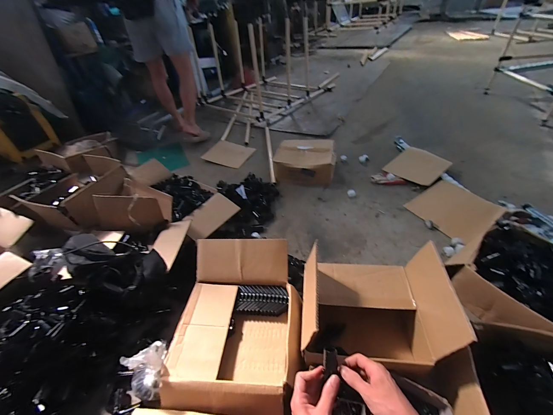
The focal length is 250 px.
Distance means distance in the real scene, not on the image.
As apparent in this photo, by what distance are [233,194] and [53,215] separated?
76.1 centimetres

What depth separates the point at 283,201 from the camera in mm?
1266

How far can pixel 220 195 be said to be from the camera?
1153mm

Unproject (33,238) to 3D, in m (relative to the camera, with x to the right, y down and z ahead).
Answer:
(-1.135, 0.144, 1.144)

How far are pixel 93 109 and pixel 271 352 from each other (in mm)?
2181

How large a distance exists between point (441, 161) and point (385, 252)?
0.645 m

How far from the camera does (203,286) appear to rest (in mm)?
806

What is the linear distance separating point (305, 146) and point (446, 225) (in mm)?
784

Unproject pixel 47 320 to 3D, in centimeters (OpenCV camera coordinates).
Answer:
(-65.9, 32.5, 70.4)

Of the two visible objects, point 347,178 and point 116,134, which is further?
point 116,134

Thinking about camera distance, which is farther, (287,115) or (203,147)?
(287,115)

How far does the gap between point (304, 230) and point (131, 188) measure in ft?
2.602

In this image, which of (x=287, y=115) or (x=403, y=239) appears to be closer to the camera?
(x=403, y=239)

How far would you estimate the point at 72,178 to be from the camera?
1250mm

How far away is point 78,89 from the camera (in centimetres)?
178.9

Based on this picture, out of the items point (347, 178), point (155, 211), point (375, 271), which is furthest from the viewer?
point (347, 178)

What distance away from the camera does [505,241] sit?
782 millimetres

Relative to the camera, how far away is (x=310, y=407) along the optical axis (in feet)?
1.341

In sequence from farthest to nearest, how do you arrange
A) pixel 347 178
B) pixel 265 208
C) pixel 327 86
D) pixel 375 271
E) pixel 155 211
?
pixel 327 86 → pixel 347 178 → pixel 265 208 → pixel 155 211 → pixel 375 271

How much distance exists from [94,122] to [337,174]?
6.277 ft

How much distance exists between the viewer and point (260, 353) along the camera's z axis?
680mm

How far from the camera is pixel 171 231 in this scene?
94.7cm

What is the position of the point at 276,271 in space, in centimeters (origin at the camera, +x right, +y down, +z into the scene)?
(-0.1, 20.2, 77.4)
